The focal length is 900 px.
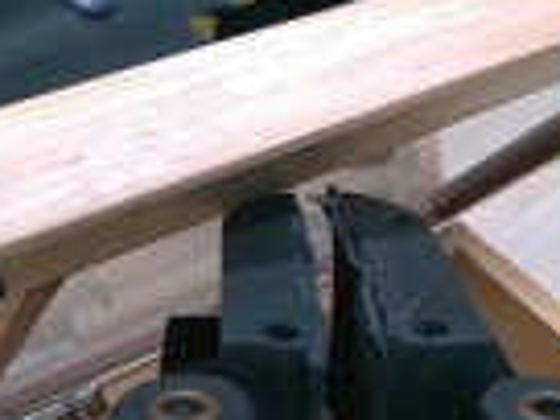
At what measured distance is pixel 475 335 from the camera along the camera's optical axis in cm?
7.9

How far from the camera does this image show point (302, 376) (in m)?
0.079

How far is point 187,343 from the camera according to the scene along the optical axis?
3.58 inches

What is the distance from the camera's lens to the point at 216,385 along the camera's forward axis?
0.244 feet

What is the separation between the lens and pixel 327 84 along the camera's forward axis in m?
0.099

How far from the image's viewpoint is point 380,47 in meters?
0.106

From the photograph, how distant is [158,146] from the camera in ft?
0.295

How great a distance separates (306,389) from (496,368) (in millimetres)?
17

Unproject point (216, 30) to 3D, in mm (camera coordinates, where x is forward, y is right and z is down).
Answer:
(1901, -138, -379)

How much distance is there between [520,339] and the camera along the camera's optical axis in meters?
0.336

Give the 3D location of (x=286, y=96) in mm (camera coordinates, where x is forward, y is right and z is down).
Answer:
(96, 1, -12)

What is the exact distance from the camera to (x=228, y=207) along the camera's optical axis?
10.1cm

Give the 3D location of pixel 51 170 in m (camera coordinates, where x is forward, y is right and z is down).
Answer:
(0.086, -0.022, -0.004)

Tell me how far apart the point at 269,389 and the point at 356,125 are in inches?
1.25
